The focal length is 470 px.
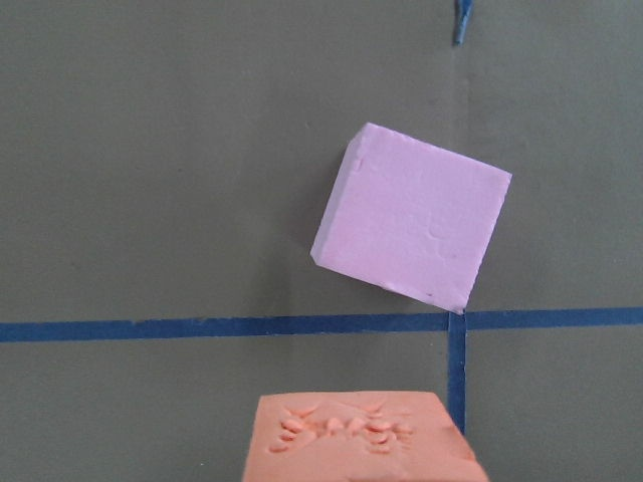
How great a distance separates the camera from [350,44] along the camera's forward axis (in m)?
0.237

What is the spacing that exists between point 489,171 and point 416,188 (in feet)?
0.099

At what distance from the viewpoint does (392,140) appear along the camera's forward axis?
18.1 cm

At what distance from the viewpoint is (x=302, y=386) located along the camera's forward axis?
0.243m

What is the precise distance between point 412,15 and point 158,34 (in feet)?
0.420

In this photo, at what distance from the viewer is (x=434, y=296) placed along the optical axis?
185 mm

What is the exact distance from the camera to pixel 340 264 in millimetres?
182

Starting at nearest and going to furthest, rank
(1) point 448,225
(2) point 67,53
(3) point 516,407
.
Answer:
(1) point 448,225, (2) point 67,53, (3) point 516,407

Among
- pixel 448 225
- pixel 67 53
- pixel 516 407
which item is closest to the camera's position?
pixel 448 225

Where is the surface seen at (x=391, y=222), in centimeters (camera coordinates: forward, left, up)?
(18.2, -2.7, 0.8)

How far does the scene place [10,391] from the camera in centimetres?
23.3

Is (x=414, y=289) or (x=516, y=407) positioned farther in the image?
(x=516, y=407)

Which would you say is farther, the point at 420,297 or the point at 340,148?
the point at 340,148

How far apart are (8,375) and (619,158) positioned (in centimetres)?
33.6

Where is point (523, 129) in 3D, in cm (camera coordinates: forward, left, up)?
(24.5, -10.6, 6.0)

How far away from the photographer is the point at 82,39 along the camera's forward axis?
0.746ft

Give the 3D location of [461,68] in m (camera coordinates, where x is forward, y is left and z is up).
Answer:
(0.241, -0.072, 0.090)

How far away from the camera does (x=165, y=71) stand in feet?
0.758

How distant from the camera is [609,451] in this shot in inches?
10.14

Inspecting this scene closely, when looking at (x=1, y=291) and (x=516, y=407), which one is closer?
(x=1, y=291)

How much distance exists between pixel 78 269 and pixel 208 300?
0.066 m

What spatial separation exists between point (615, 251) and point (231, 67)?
0.225 m

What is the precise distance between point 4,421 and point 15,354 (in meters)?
0.034
